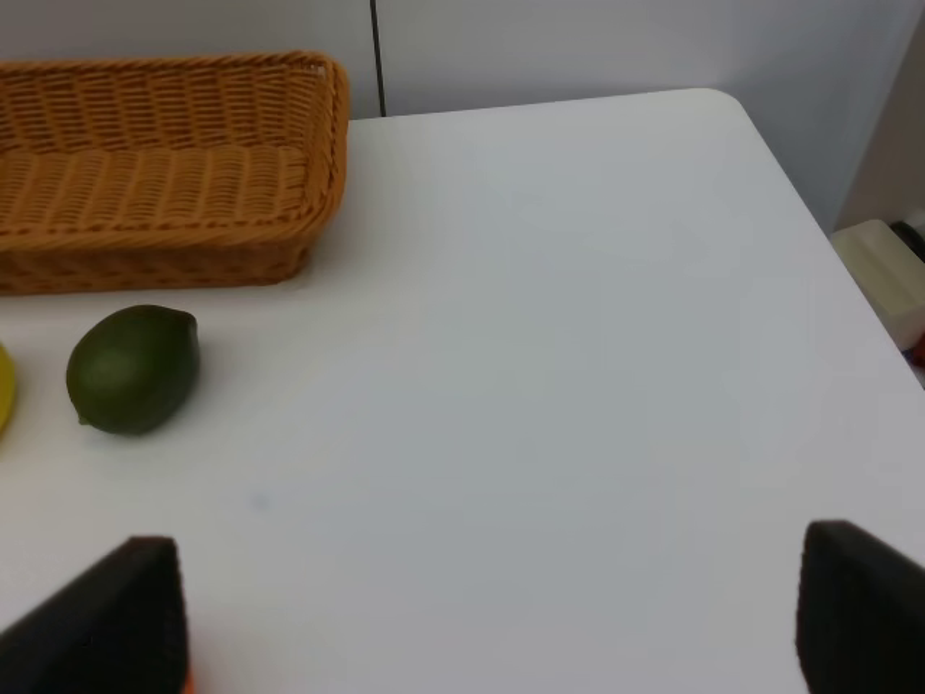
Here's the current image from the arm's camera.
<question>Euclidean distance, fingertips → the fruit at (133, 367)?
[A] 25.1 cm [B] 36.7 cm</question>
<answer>[B]</answer>
